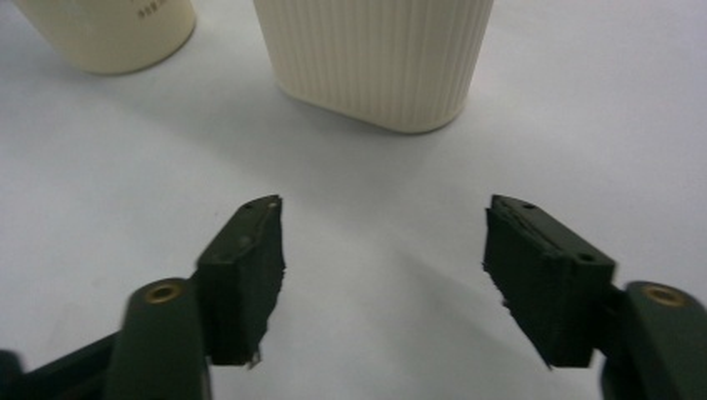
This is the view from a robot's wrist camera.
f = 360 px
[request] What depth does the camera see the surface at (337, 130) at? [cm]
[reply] The surface at (337, 130) lies at roughly 17.0 centimetres from the camera.
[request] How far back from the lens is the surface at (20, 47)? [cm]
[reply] The camera is separated from the surface at (20, 47) by 21.8 centimetres.
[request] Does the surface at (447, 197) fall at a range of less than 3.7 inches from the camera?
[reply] no
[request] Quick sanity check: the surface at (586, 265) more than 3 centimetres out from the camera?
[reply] yes
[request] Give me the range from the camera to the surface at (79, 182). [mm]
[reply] Measured from the camera, the surface at (79, 182) is 162 millimetres away.
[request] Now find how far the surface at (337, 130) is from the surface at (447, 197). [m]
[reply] The 3D distance between the surface at (447, 197) and the surface at (337, 130) comes to 0.060 metres.
